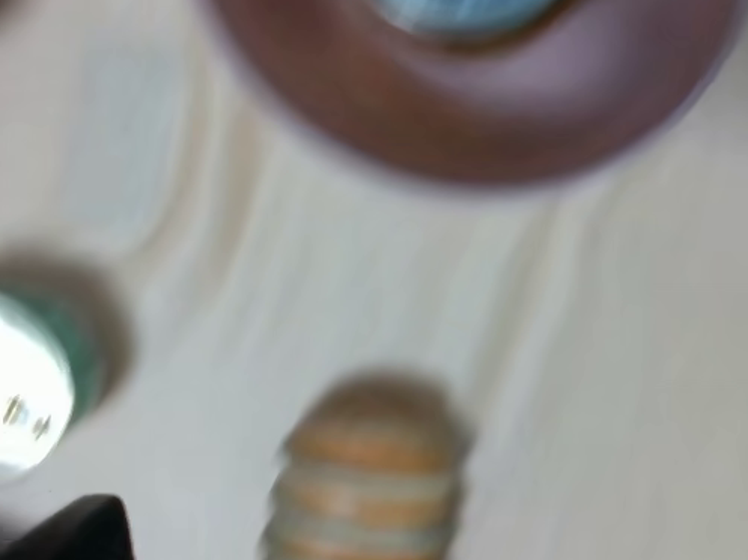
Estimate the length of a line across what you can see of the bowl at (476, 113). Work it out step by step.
Real size ≈ 13.6 cm
Opposite edges: (258, 73), (705, 73)
Size in pixels = 705 - 258 = 447 px
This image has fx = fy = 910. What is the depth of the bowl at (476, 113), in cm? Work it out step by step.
Distance = focal length × real size / size in pixels = 910 × 13.6 / 447 = 27.7 cm
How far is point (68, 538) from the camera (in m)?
0.107
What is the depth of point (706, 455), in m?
0.336
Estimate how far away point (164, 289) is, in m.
0.323
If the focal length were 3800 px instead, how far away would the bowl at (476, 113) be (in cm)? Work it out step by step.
Distance = focal length × real size / size in pixels = 3800 × 13.6 / 447 = 115.6 cm
